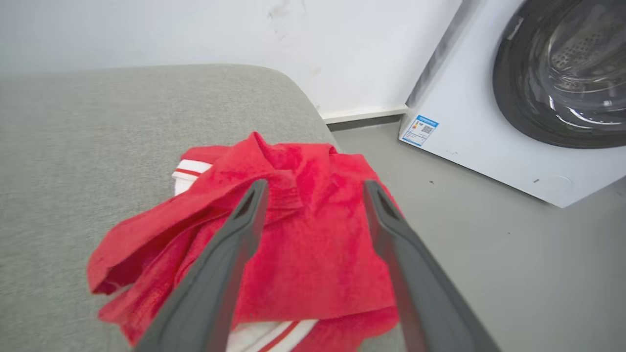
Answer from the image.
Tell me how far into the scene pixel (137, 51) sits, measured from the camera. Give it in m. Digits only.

0.444

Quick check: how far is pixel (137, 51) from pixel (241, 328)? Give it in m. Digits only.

0.527

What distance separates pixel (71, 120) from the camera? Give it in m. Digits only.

0.226

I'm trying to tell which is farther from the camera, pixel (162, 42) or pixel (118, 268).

pixel (162, 42)

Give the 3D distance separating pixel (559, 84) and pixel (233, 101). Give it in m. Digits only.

0.761

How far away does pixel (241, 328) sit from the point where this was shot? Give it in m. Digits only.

0.151

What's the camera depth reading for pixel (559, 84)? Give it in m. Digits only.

0.555

